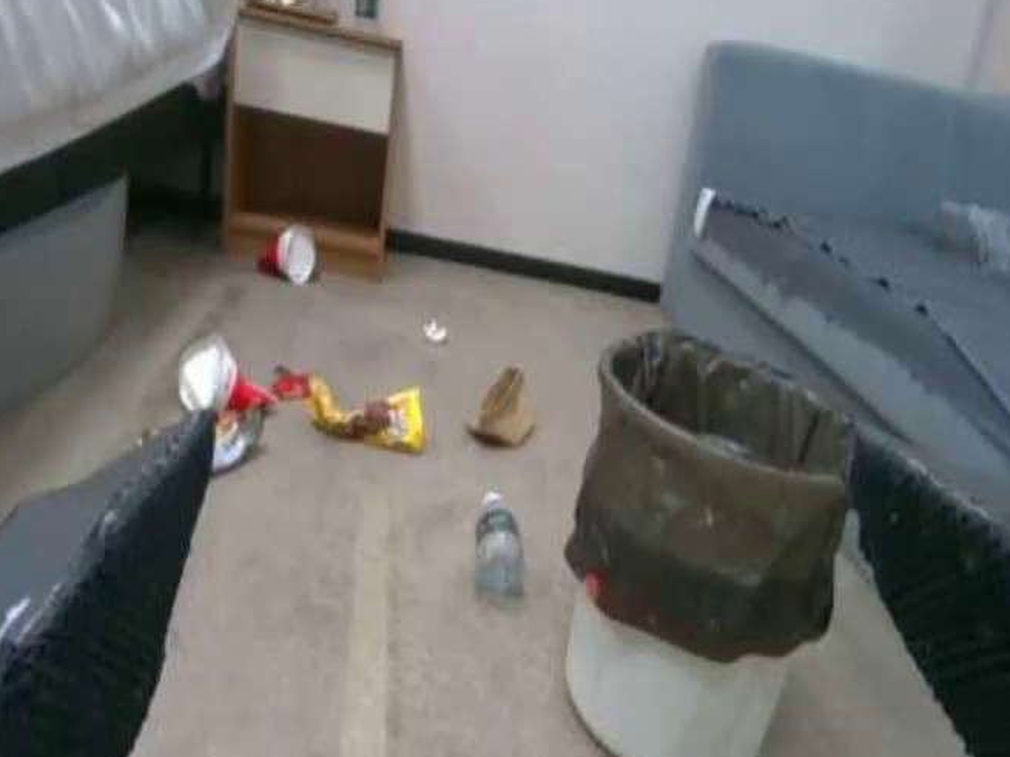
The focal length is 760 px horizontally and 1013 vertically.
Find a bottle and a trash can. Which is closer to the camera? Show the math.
Bottle: pixel (497, 532), depth: about 86.4 cm
Trash can: pixel (713, 501), depth: about 58.1 cm
Depths: 58.1 < 86.4
Closer: trash can
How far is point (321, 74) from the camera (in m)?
1.615
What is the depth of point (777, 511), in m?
0.567
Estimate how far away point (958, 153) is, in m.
1.747
